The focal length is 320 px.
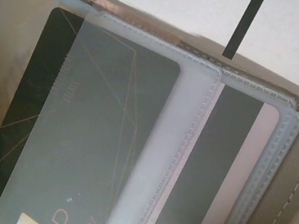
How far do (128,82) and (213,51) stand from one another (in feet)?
0.099

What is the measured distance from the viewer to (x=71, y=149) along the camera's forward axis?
0.363 feet

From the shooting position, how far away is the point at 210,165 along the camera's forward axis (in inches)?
3.57

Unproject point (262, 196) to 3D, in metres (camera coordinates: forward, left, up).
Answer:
(0.088, -0.032, -0.024)

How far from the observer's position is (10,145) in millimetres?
123

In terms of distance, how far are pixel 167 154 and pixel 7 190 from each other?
0.062 metres

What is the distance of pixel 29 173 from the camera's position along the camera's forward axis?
4.59 inches

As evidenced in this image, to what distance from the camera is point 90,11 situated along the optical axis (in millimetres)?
120

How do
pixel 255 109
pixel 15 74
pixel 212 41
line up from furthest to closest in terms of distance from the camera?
1. pixel 15 74
2. pixel 212 41
3. pixel 255 109

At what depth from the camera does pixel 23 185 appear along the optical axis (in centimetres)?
11.7

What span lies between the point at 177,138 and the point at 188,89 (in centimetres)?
1.5

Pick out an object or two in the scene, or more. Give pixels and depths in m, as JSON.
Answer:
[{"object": "black card", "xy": [69, 134], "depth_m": 0.112}]

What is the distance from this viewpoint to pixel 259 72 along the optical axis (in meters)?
0.100

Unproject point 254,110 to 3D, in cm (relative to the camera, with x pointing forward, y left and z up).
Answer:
(8.9, -3.0, 0.1)

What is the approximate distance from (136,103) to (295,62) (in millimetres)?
51

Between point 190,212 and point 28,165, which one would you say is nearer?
point 190,212

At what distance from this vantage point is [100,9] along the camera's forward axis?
12.2 cm

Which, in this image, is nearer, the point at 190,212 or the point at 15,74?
the point at 190,212
